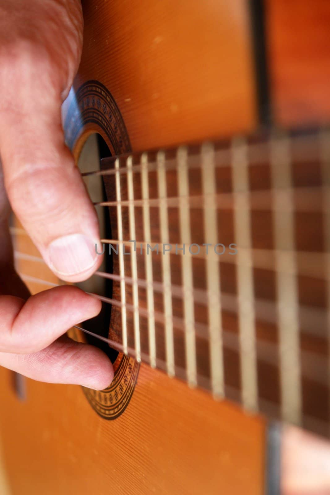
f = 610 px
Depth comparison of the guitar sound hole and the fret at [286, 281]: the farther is the guitar sound hole.
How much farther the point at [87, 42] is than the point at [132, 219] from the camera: 1.5 inches.
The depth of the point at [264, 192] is 4.9 inches.
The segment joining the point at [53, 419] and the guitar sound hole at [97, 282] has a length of 2.7 inches.
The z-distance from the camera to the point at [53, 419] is 9.6 inches.
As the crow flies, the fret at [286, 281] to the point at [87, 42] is 4.7 inches.
